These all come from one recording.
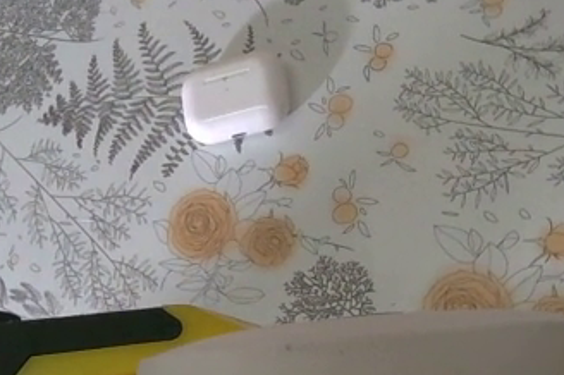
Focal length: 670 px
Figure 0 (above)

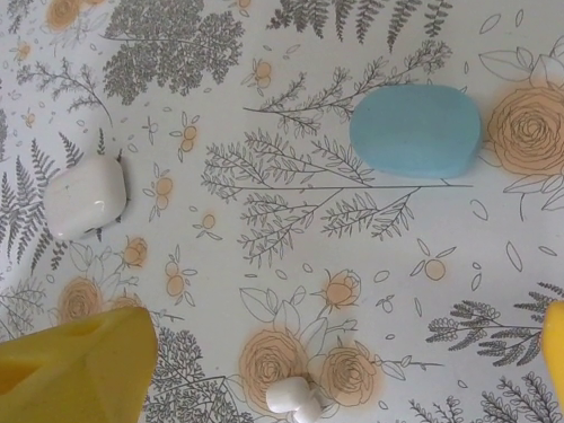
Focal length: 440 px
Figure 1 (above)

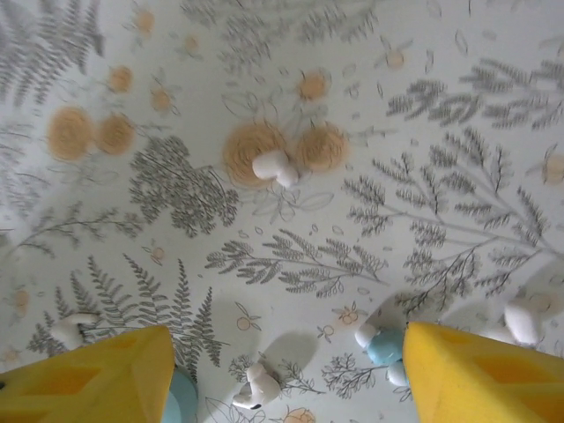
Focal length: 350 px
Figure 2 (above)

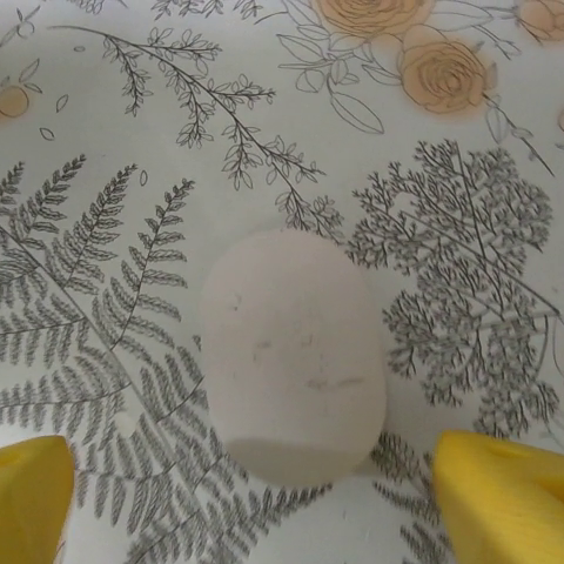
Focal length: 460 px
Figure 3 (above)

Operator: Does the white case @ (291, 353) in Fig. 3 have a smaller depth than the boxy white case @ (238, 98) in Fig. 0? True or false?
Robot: true
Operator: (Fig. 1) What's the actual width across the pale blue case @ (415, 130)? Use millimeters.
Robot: 42 millimeters
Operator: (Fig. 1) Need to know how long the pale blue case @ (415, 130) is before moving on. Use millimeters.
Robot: 59 millimeters
